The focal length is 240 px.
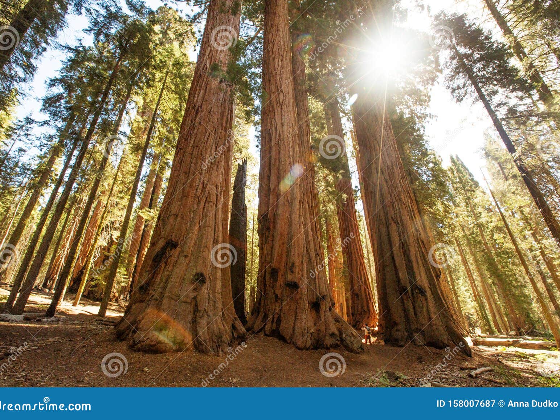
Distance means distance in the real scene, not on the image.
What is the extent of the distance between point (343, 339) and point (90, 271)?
518 inches

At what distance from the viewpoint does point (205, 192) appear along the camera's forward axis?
12.4 ft

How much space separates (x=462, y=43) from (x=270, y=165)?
11.0m

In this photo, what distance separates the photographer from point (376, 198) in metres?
6.08

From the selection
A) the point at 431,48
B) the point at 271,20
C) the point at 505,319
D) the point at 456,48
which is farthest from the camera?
the point at 505,319

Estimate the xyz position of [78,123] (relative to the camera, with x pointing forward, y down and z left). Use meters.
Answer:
(7.58, -2.79, 6.50)

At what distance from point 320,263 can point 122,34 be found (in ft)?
29.1

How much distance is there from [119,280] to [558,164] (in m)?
19.7

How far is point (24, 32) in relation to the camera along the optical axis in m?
6.89

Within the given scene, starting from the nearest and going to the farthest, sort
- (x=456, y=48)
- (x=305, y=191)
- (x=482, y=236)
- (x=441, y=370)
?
(x=441, y=370) → (x=305, y=191) → (x=456, y=48) → (x=482, y=236)

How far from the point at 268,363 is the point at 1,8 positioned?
37.0 ft

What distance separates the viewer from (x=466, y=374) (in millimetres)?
3371

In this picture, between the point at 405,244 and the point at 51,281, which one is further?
the point at 51,281

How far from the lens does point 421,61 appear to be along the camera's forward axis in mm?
8864

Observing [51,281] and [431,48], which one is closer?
[431,48]

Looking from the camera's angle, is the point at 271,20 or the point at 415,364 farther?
the point at 271,20

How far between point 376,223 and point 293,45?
683cm

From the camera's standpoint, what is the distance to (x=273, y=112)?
19.1 ft

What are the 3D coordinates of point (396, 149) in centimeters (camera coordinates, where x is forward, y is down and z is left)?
(654, -168, -322)

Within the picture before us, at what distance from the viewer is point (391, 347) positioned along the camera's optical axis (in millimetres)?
4597

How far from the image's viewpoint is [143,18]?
798 centimetres

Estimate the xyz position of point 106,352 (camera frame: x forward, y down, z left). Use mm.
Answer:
(2555, 1548, 1887)

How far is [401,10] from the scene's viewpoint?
8.18 m
